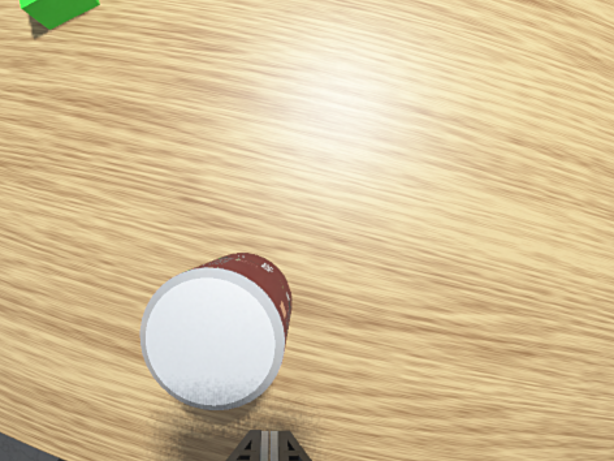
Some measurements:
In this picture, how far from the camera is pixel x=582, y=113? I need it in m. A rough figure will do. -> 0.33 m.
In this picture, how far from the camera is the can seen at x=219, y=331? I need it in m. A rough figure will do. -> 0.21 m.
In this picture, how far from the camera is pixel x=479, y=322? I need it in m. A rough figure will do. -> 0.33 m.
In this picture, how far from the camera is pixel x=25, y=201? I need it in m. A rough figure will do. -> 0.33 m.
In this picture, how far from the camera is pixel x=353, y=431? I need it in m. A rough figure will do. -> 0.33 m.
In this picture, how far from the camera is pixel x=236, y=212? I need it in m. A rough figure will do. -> 0.33 m.
